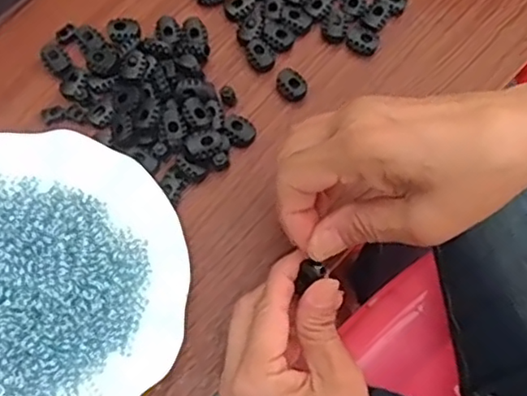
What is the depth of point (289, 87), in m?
0.409
